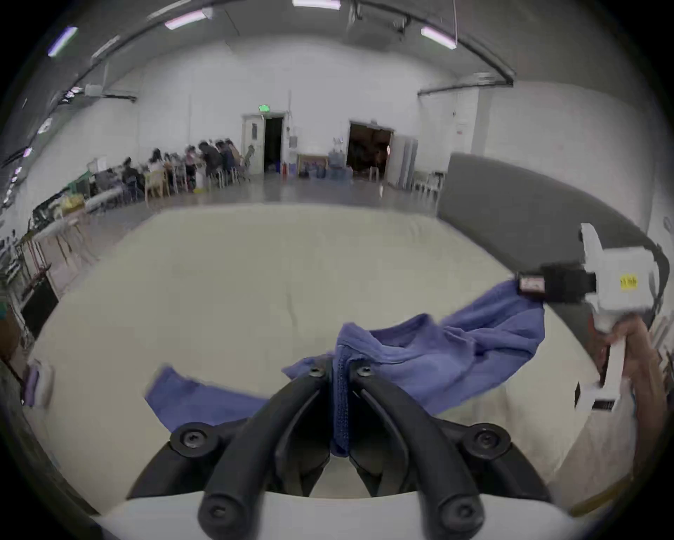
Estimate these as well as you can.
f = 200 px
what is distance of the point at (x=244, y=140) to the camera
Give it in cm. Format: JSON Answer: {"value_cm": 518}
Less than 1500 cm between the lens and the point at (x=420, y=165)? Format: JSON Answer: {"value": true}
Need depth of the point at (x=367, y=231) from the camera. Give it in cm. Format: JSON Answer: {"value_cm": 87}
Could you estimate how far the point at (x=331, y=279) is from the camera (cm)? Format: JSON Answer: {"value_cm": 54}
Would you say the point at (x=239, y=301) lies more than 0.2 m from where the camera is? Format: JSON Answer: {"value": true}
